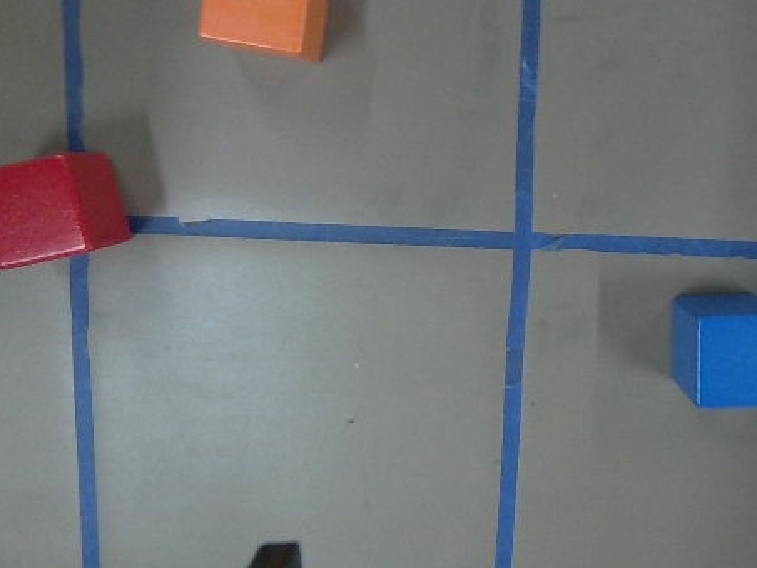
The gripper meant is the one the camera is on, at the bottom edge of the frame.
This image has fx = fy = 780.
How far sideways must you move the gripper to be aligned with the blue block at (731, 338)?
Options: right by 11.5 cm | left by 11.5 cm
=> right by 11.5 cm
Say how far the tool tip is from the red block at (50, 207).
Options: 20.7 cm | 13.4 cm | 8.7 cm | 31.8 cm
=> 31.8 cm
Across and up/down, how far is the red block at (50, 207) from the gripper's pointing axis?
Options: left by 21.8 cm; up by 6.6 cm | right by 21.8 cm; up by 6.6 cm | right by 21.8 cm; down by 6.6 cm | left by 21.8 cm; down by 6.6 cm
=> left by 21.8 cm; up by 6.6 cm
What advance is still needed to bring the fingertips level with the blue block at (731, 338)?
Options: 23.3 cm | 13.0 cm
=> 23.3 cm
